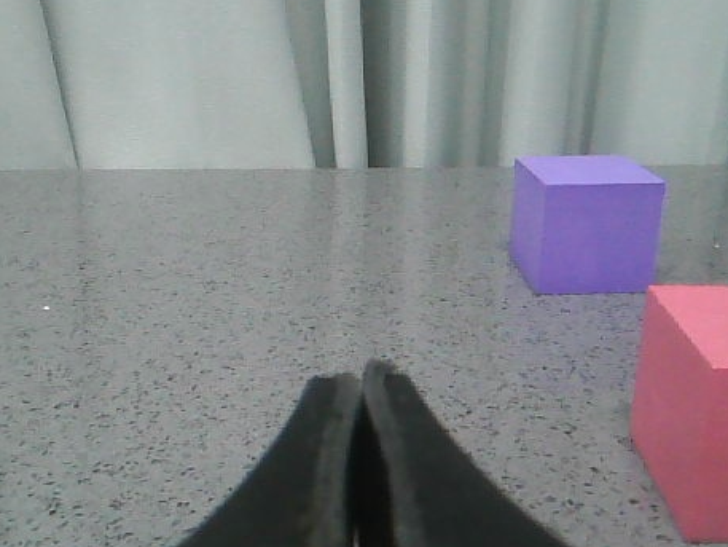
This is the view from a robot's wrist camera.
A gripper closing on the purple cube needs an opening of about 8.0 cm.
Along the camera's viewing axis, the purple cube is 39.1 cm out.
